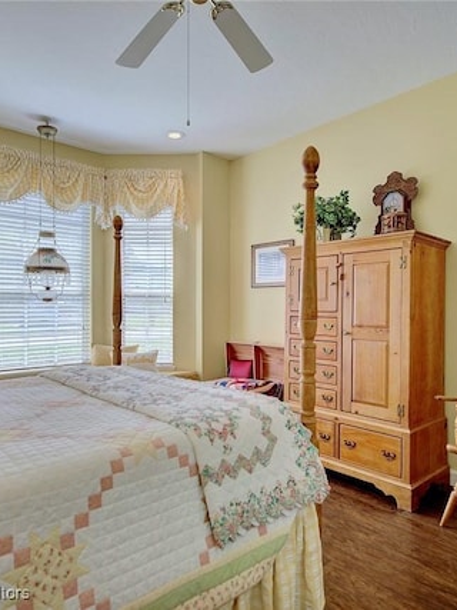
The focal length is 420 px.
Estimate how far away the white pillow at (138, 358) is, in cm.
377.6
